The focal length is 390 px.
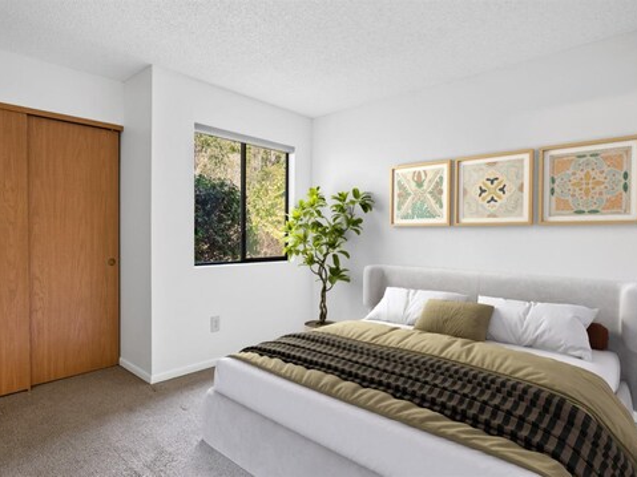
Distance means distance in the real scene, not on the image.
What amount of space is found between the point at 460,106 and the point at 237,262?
259 centimetres

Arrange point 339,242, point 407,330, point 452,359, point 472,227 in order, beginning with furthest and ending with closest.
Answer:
1. point 339,242
2. point 472,227
3. point 407,330
4. point 452,359

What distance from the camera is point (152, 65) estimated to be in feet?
10.4

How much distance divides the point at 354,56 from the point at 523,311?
2254 millimetres

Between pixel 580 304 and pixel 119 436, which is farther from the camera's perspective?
pixel 580 304

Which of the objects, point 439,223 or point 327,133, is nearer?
point 439,223

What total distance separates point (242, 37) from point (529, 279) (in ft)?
9.19

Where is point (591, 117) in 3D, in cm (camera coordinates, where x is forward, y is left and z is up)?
(295, -195, 87)

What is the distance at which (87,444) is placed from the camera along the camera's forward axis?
2.26m

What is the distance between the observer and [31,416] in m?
2.56

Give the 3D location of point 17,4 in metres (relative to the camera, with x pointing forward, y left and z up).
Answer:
(2.29, 1.85, 1.44)

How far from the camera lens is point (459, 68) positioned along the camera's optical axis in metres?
3.33

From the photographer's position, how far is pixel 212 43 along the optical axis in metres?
2.80

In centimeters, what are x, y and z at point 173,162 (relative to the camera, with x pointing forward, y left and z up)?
(332, 127, 66)

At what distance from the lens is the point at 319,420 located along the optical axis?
1.77 meters

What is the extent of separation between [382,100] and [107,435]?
3715mm

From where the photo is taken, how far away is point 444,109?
3635 mm

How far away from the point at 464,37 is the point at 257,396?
2738mm

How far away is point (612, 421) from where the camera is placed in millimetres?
1732

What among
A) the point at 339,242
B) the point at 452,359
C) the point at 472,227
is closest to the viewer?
the point at 452,359

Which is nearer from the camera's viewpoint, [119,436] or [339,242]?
[119,436]

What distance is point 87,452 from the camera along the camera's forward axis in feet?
7.17

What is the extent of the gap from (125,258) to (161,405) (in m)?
1.41
